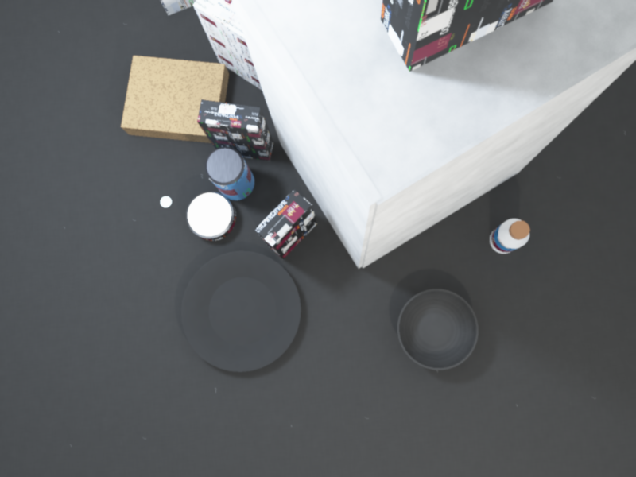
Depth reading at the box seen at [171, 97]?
about 1146 mm
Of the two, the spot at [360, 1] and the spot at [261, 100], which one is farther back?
the spot at [261, 100]
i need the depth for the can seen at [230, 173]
about 1039 mm
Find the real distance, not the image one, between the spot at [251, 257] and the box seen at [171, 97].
about 326 mm
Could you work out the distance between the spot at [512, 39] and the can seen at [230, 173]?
about 548 mm
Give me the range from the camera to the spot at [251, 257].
about 1121 mm
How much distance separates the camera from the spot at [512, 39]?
about 612 mm
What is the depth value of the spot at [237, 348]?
about 1108 mm
